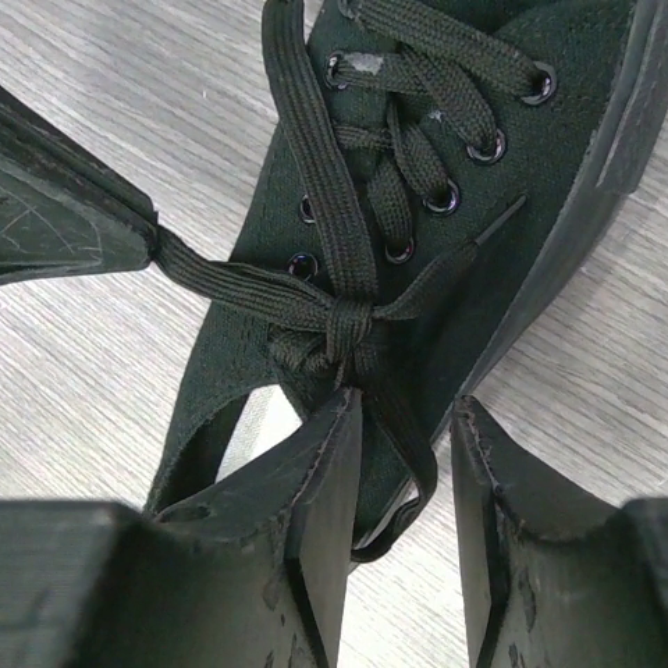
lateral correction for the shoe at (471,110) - 1.5 centimetres right
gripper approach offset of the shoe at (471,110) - 4.3 centimetres
